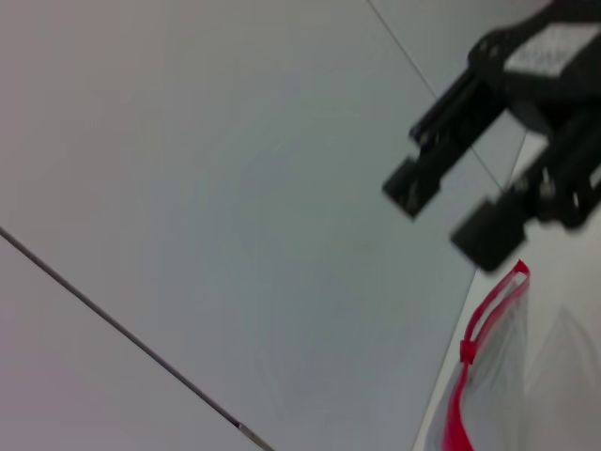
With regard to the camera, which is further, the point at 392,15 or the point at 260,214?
the point at 392,15

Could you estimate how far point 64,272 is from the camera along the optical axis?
32.0 cm

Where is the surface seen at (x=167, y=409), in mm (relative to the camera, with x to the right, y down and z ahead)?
(-76, 109, 345)

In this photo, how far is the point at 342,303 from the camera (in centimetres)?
45.3

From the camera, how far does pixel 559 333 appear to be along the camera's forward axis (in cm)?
44.7

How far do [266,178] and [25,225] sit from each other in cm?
17.0

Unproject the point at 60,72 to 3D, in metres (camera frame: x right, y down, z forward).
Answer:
(-0.135, -0.090, 0.334)

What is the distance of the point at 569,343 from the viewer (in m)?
0.43

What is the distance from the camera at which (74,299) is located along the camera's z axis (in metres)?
0.32

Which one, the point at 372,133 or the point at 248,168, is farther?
the point at 372,133

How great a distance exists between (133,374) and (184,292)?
0.190 feet

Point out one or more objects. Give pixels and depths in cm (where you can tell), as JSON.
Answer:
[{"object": "pale wall", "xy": [236, 187], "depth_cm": 40.3}, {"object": "bag", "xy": [496, 381]}, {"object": "zipper", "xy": [470, 351]}]

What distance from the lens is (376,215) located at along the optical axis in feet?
1.63

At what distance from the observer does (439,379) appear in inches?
19.70

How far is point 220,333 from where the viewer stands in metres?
0.38

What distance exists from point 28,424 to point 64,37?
0.22 meters

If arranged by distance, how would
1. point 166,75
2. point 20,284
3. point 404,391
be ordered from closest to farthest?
point 20,284
point 166,75
point 404,391

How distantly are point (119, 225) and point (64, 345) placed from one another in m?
0.07
